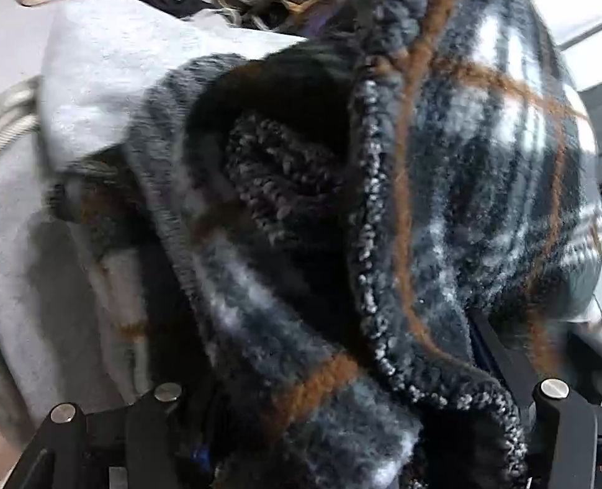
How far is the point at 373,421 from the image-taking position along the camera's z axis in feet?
0.201

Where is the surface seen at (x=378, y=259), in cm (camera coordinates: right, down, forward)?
(1.3, 0.3, 6.4)

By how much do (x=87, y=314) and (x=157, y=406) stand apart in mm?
91

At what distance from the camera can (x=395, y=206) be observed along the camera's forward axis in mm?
65

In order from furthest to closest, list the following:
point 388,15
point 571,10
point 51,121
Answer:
point 571,10
point 51,121
point 388,15

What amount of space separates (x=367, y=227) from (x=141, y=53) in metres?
0.160

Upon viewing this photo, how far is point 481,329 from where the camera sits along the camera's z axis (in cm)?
8.5

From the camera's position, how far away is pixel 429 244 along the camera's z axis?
0.071m

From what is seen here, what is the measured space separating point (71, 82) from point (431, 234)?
0.159 meters

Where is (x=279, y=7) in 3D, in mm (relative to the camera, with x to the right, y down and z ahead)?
(-85, -692, 972)

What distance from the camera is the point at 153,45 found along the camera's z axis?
0.546ft

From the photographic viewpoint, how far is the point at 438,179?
0.069 meters

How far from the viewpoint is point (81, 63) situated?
140mm

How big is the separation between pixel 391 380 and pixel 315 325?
0.017 metres

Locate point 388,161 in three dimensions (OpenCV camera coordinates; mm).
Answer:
(15, -14, 63)

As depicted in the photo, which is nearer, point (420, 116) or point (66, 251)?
point (420, 116)

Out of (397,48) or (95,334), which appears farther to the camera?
(95,334)

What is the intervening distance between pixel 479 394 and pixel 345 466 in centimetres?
2.7

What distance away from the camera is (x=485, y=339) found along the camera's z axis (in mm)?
82

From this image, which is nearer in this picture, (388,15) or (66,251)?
(388,15)

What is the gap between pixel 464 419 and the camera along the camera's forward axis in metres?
0.061

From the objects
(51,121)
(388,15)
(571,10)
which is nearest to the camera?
(388,15)
